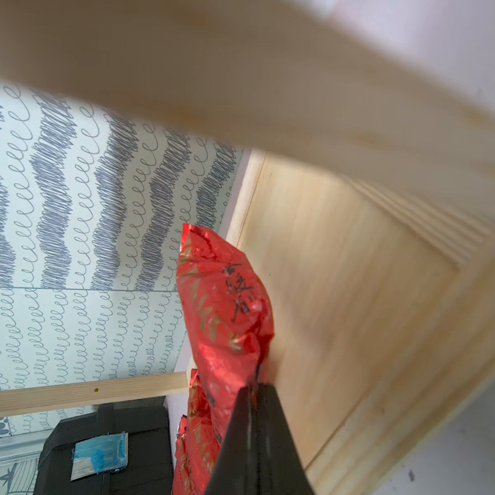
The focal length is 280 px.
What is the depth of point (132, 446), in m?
0.430
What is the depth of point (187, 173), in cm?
32.9
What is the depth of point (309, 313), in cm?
13.9
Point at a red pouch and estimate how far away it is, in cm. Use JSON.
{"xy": [225, 337], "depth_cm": 10.0}
